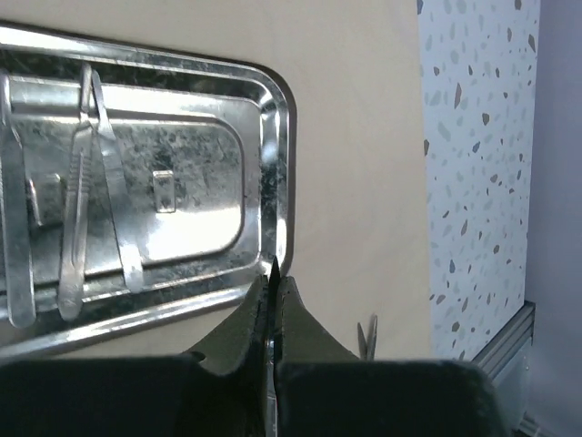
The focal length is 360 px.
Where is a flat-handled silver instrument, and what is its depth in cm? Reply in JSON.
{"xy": [71, 278], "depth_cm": 19.5}
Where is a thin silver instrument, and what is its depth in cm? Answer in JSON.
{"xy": [120, 200], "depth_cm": 20.4}
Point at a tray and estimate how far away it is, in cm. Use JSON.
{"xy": [205, 127], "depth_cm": 22.7}
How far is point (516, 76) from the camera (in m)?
0.47
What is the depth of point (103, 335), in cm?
21.1
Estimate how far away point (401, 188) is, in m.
0.36
